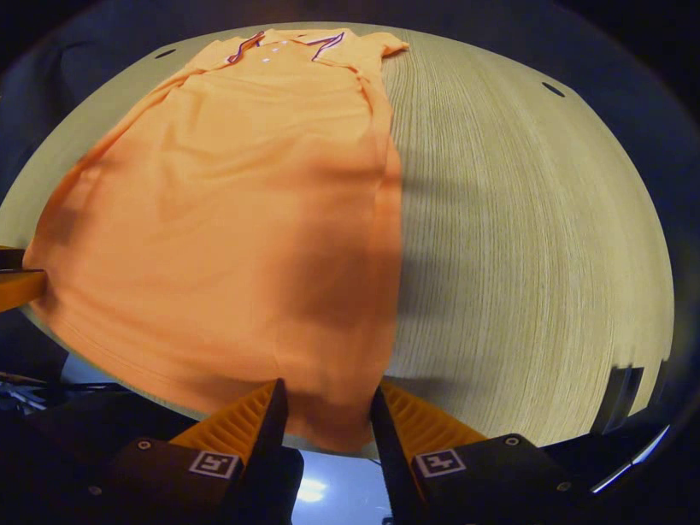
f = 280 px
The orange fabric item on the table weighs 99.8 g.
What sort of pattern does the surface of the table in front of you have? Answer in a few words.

Fine wood-grain lines

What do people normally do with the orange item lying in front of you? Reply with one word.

Wear

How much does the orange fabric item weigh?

The orange fabric item weighs 99.8 g.

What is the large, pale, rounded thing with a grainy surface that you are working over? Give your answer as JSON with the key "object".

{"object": "table"}

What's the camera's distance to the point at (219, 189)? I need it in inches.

6.3

